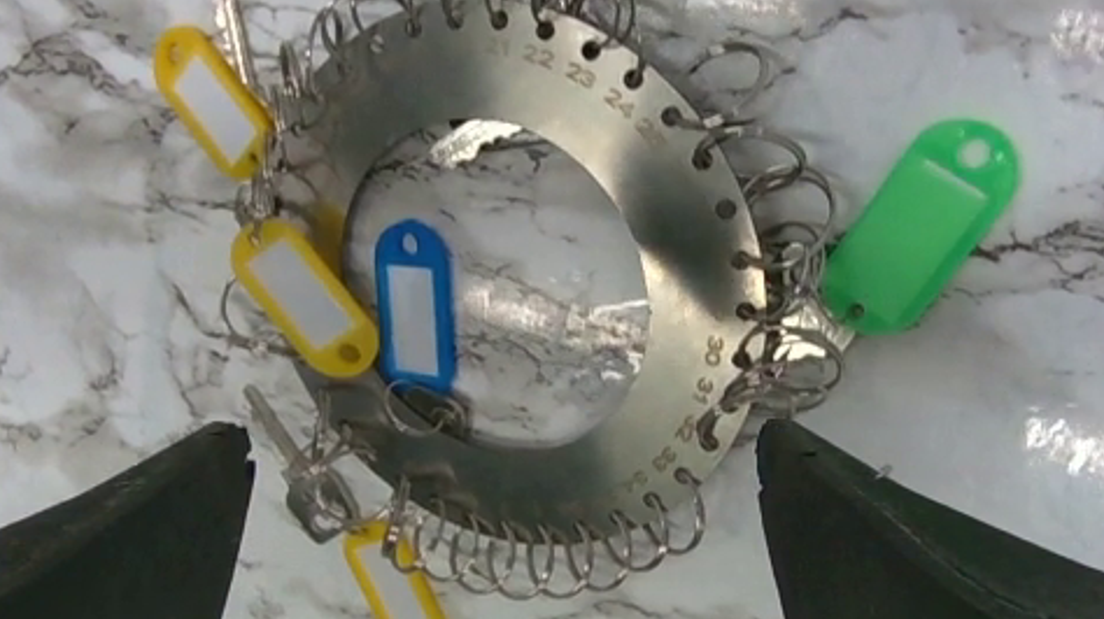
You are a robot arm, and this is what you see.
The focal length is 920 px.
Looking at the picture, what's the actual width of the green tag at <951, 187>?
approximately 22 millimeters
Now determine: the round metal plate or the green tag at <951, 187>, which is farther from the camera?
the round metal plate
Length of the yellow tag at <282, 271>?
approximately 48 millimeters
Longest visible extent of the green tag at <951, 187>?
approximately 48 millimeters
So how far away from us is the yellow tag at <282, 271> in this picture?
approximately 239 millimeters
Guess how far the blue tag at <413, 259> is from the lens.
approximately 240 millimeters
